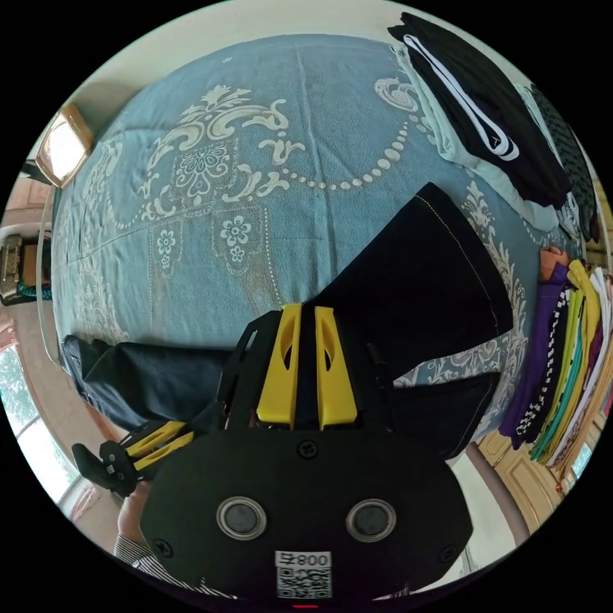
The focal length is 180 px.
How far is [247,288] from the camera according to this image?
0.669ft

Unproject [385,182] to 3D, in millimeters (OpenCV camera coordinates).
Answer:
(91, -153, 168)

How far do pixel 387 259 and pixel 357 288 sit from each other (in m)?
0.048

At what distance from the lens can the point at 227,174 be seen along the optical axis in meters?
0.177

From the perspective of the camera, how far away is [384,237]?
0.180 m

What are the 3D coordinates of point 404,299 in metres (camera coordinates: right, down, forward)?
(0.112, -0.014, 0.194)

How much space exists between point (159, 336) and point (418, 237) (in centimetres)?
39.3

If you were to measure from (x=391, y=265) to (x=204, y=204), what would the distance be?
0.247m

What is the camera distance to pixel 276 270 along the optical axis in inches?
7.79

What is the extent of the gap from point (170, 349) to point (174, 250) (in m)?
0.148

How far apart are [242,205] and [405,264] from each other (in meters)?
0.206

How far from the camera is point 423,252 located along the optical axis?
0.179 metres

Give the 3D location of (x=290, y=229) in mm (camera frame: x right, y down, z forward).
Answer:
(-21, -92, 188)

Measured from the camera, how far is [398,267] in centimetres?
18.7

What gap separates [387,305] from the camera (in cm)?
19.7

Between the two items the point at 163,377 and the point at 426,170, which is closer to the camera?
the point at 426,170

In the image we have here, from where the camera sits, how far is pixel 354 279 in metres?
0.193

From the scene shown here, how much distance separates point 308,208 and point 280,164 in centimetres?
7.2

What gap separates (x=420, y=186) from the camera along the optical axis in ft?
0.540
